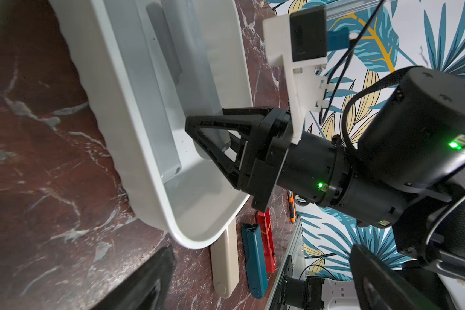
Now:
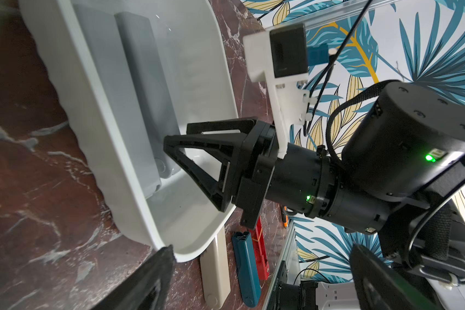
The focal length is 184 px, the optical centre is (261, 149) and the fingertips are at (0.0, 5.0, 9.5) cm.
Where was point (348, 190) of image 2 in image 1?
[362, 181]
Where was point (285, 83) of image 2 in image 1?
[302, 67]
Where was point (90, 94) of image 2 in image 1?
[113, 76]
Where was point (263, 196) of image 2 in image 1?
[275, 179]
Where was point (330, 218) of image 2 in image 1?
[342, 208]
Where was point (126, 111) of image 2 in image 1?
[147, 95]
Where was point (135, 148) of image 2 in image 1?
[155, 133]
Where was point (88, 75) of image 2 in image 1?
[111, 57]
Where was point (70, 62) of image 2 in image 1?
[93, 41]
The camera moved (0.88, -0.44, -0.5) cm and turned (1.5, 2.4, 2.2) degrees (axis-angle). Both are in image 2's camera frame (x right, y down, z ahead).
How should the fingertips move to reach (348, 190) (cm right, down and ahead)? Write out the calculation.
In image 1: (362, 181)
Lens distortion: small
Corrected for the turn = (362, 181) rotated by (-1.5, -2.4, -2.2) degrees = (354, 182)
Disparity in y = 182 − 190 = -8 px, too small to triangulate
Depth ≈ 15.5 cm
Right of the camera ≈ 7.3 cm
Down from the camera ≈ 3.3 cm
From the fingertips = (right, down, depth) − fingertips = (7.3, 3.3, 15.5) − (0.0, 5.0, 9.5) = (7.3, -1.7, 6.0) cm
If I closed now, would that point be between the fingertips? no
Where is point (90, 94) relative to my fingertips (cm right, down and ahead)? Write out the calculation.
In image 1: (113, 76)
Lens distortion: small, but non-square pixels can throw off triangulation
Depth ≈ 10.4 cm
Right of the camera ≈ -9.7 cm
Down from the camera ≈ -2.9 cm
From the fingertips = (right, down, depth) − fingertips = (-9.7, -2.9, 10.4) − (0.0, 5.0, 9.5) = (-9.7, -7.9, 0.9) cm
If I closed now, would that point be between the fingertips? no
